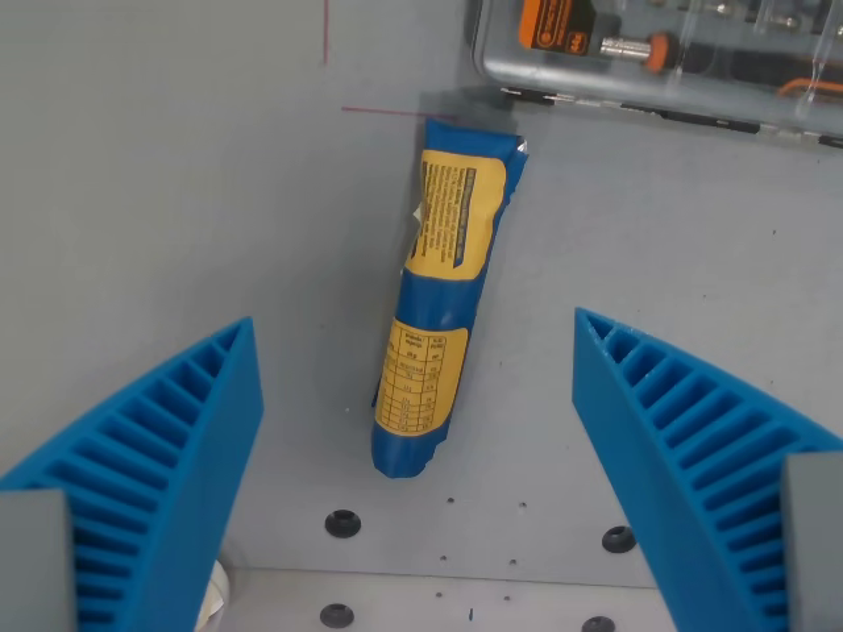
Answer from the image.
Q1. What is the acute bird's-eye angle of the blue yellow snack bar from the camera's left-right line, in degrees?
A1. approximately 79 deg

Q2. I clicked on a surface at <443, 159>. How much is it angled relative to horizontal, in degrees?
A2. approximately 32 deg

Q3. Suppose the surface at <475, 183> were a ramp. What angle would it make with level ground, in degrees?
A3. approximately 5 deg

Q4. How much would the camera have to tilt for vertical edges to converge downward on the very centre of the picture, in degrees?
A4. approximately 25 deg

